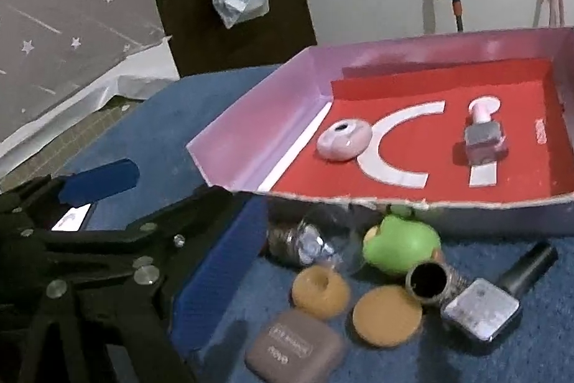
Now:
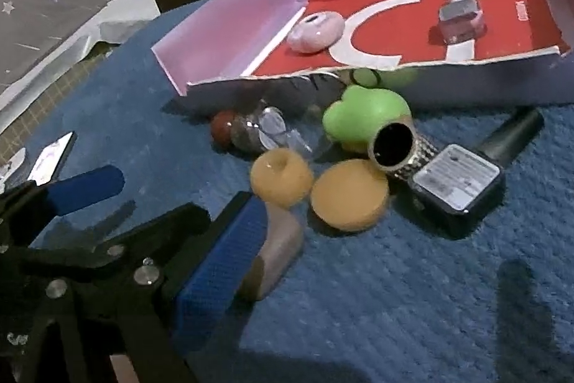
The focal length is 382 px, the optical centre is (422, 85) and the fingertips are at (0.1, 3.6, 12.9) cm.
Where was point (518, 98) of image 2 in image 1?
[536, 230]
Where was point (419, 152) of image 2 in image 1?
[450, 287]
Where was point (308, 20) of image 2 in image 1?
[337, 128]
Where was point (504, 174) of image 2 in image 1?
[522, 305]
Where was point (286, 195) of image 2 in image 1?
[326, 311]
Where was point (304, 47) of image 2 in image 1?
[333, 155]
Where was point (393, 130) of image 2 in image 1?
[429, 268]
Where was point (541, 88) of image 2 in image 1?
[557, 222]
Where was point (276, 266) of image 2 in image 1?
[322, 374]
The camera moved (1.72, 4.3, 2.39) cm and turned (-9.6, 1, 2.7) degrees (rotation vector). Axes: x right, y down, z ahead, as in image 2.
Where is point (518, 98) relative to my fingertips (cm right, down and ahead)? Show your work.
Same point in image 1: (536, 230)
Lens distortion: too large to triangulate
Depth by eye ≈ 21.1 cm
Right of the camera = (x - centre x) * depth / focal length = (518 - 422) * 21.1 / 382 = 5.3 cm
Down from the camera = (y - centre y) * depth / focal length = (98 - 85) * 21.1 / 382 = 0.7 cm
Offset = (right, down, depth) - fingertips = (5.3, 0.7, 21.1) - (0.1, 3.6, 12.9) = (5.2, -2.9, 8.2) cm
Between the fingers? no
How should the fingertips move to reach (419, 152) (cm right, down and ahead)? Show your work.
Same point in image 1: (450, 287)
Lens distortion: too large to triangulate
Depth by eye ≈ 16.8 cm
Right of the camera = (x - centre x) * depth / focal length = (419 - 422) * 16.8 / 382 = -0.1 cm
Down from the camera = (y - centre y) * depth / focal length = (152 - 85) * 16.8 / 382 = 2.9 cm
Offset = (right, down, depth) - fingertips = (-0.1, 2.9, 16.8) - (0.1, 3.6, 12.9) = (-0.2, -0.7, 3.9) cm
Between the fingers? no
